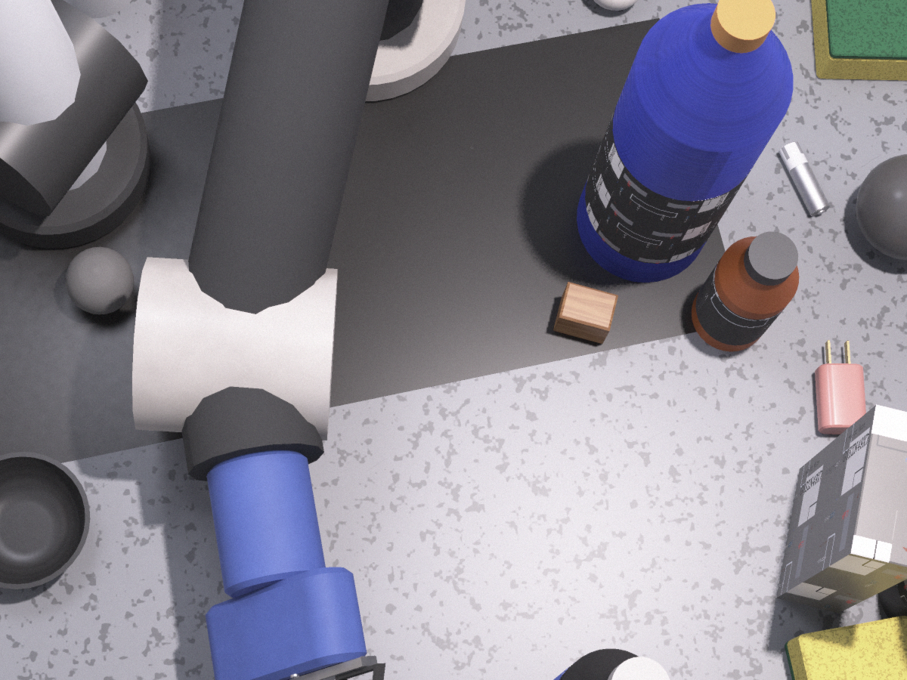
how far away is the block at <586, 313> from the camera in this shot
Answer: roughly 118.7 cm
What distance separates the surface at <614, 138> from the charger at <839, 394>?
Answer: roughly 24.1 cm
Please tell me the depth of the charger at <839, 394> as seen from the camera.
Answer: roughly 119.6 cm
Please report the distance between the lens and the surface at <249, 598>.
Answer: roughly 105.3 cm
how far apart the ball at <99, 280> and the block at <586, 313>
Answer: roughly 30.7 cm
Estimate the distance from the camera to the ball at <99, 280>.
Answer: roughly 116.0 cm
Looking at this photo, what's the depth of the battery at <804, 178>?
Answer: roughly 124.5 cm
